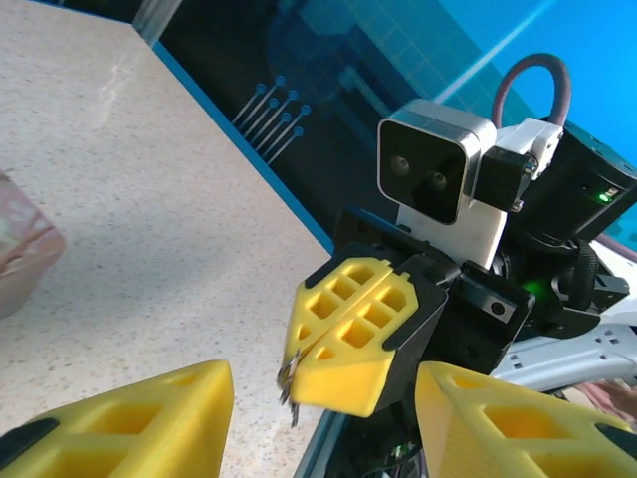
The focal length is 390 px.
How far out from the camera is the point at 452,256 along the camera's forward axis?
19.2cm

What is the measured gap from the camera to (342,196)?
2.477 feet

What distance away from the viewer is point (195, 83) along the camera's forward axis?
0.78m

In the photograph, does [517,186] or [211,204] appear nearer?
[517,186]

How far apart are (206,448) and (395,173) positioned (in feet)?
0.43

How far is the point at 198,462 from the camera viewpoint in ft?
0.23

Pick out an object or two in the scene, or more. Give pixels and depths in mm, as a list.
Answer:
- key (289,380): 139 mm

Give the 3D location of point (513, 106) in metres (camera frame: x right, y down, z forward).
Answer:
(0.309, -0.210, 0.610)

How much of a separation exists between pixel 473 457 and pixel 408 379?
0.11 metres

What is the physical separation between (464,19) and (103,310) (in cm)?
63.6

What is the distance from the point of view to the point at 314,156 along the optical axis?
752mm

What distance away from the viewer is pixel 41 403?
284 mm

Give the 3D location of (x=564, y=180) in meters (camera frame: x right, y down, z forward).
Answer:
(0.130, -0.031, 0.203)

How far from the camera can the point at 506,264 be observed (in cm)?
23.3

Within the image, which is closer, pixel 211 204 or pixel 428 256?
pixel 428 256

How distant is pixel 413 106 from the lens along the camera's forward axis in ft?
0.54

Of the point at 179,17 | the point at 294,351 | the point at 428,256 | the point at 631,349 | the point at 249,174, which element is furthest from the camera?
the point at 179,17

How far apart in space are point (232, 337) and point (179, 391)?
393 millimetres
